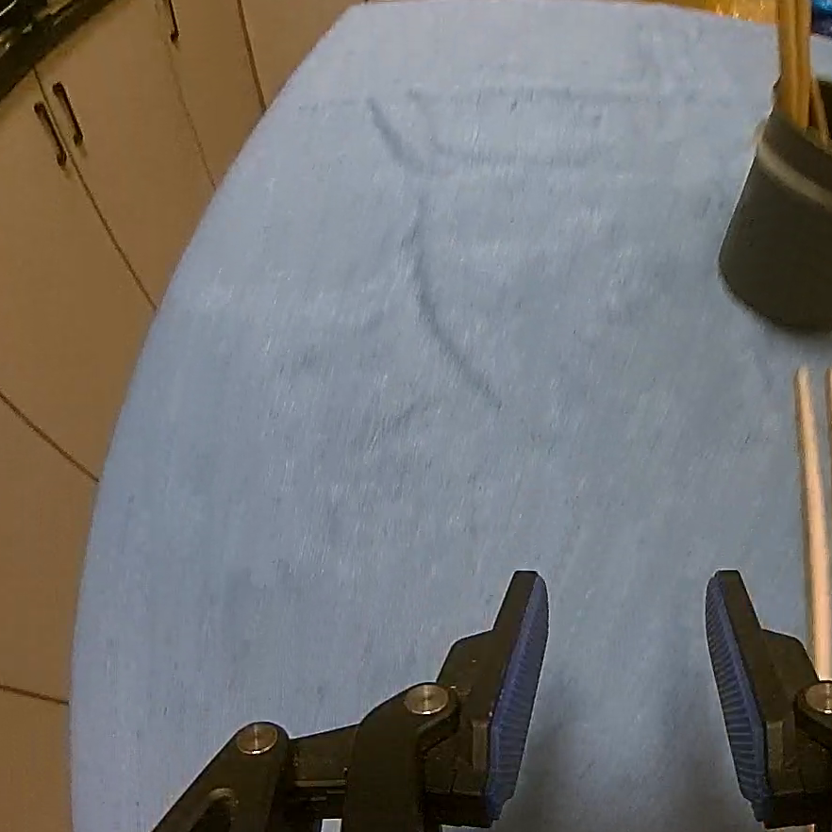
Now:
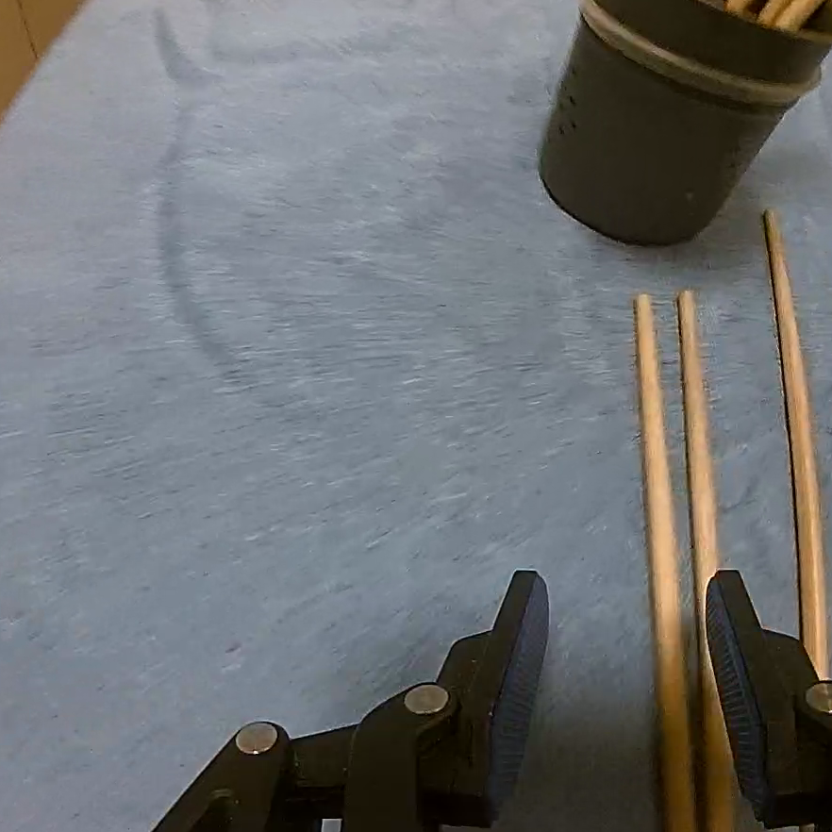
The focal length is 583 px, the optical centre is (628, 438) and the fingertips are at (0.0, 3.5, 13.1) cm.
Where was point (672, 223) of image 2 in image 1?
[820, 316]
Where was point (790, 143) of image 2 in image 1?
out of view
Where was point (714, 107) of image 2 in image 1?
out of view
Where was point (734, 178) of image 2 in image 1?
out of view
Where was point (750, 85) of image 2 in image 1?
out of view
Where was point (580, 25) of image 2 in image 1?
[753, 167]
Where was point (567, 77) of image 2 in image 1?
[743, 203]
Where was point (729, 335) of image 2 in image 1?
out of view
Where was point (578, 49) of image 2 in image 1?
[752, 184]
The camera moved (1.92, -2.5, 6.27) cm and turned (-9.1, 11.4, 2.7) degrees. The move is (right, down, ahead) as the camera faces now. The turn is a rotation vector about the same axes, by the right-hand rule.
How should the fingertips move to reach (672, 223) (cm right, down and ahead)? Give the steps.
In image 1: (820, 316)
Lens distortion: too large to triangulate
Depth by eye ≈ 19.1 cm
Right of the camera ≈ 1.5 cm
Down from the camera ≈ -7.4 cm
Offset = (right, down, depth) - fingertips = (1.5, -7.4, 19.1) - (0.0, 3.5, 13.1) = (1.5, -10.9, 6.0) cm
Would the fingertips close on that exact spot? no
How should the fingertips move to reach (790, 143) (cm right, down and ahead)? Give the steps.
In image 1: out of view, so can't triangulate
Depth by eye ≈ 25.9 cm
Right of the camera ≈ 8.2 cm
Down from the camera ≈ -14.9 cm
Offset = (right, down, depth) - fingertips = (8.2, -14.9, 25.9) - (0.0, 3.5, 13.1) = (8.2, -18.4, 12.8) cm
Would the fingertips close on that exact spot? no
